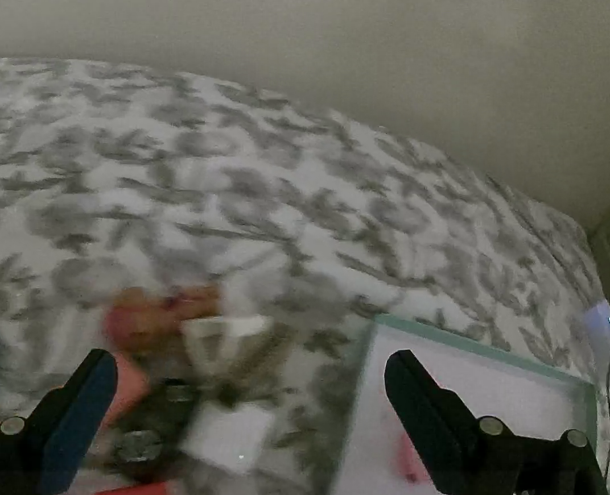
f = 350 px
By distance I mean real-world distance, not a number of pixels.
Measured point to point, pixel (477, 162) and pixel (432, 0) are 10.0 inches apart.
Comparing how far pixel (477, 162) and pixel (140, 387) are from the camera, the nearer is pixel (140, 387).
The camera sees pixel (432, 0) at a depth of 13.3 inches.
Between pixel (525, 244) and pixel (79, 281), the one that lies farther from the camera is pixel (525, 244).
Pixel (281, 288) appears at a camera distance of 10.3 inches.
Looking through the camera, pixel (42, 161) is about 10.9 inches away.
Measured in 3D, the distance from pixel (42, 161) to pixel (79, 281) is 6.4 inches.
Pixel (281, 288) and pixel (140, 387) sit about 5.0 inches from each other.
